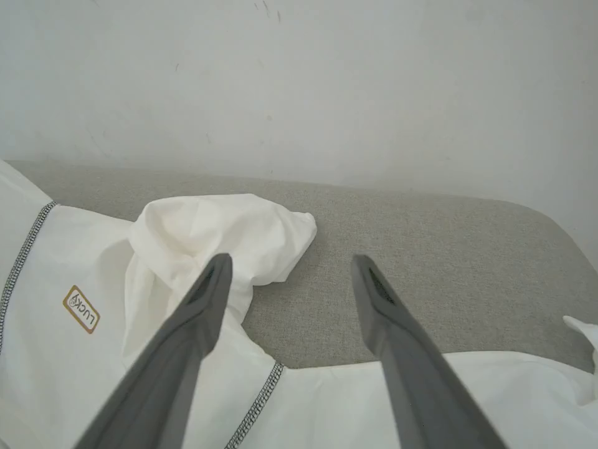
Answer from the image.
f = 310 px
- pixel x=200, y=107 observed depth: 555 mm
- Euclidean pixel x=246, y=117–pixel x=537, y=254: 478 mm
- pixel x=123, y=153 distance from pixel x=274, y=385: 611 mm
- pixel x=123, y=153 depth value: 644 mm
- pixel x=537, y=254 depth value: 369 mm
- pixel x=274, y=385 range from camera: 221 mm
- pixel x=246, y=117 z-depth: 552 mm
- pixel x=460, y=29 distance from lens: 425 mm
